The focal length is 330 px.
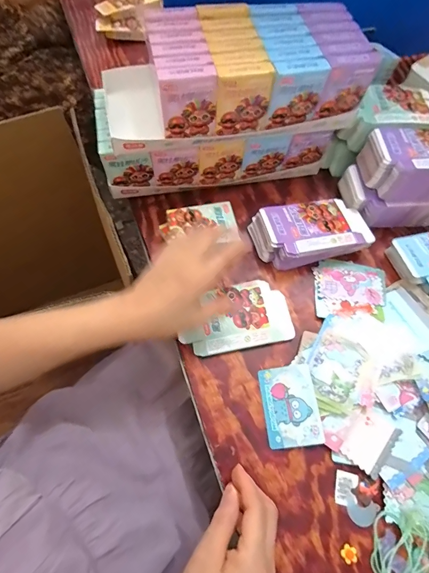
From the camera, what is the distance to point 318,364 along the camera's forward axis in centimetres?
41.2

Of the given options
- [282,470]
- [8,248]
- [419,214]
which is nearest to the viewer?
[282,470]

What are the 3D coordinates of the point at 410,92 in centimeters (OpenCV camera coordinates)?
(29.3, -29.1, 48.1)

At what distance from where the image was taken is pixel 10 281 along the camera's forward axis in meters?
0.807

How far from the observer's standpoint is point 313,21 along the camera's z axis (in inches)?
16.21

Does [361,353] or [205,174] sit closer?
[361,353]

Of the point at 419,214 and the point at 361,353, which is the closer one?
the point at 361,353

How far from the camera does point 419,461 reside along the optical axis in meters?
0.368

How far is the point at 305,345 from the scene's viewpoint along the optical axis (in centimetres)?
42.4

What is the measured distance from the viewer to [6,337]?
0.331 m

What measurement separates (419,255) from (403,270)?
28mm

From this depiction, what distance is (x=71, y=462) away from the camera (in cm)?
38.3

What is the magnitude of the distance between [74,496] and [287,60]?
1.726 feet

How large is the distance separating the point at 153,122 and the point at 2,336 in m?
0.383

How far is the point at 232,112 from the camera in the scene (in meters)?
0.398

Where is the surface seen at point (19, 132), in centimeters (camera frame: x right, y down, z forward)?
(-31.3, -24.9, 53.0)

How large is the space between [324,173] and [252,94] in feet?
0.732

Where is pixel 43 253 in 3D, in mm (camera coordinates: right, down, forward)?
(-404, -80, 788)

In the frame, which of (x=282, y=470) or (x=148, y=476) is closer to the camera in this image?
(x=282, y=470)

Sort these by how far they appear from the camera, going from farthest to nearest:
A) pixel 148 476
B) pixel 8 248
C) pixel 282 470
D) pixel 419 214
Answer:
pixel 8 248
pixel 419 214
pixel 148 476
pixel 282 470

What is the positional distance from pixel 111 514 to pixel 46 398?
0.194m

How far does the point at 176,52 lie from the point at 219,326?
329 mm

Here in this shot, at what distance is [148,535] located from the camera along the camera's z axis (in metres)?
0.353
